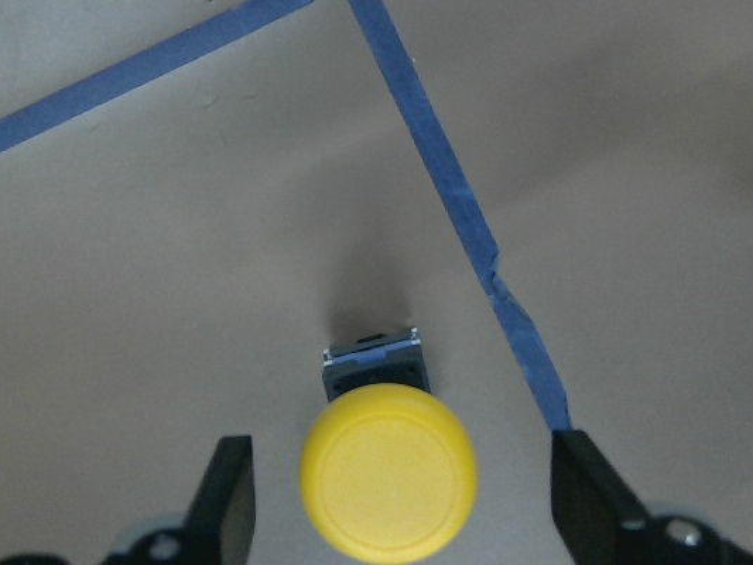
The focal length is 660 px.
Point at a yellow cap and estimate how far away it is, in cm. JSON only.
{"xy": [387, 472], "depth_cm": 15.9}
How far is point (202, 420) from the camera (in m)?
0.218
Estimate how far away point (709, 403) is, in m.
0.212
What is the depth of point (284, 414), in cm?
21.7
